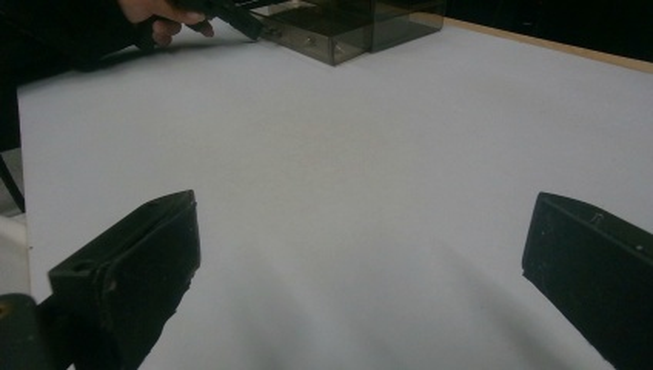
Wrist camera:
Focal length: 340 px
The distance separating point 307,353 and the table located at 347,139 is roughly 158 millimeters.
From where the picture was taken, point 450,70 is about 345 millimeters away.
The camera sees point 91,25 at a depth of 361 millimeters.
Depth-wise, of point 304,31 and the table located at 347,139, the nearer is the table located at 347,139.
A straight line from point 304,31 to point 633,79 would be 327 millimeters long.
Between point 633,79 and point 307,353, the greater distance from the camera belongs to point 633,79.
Point 450,151 is at a depth of 238 millimeters.
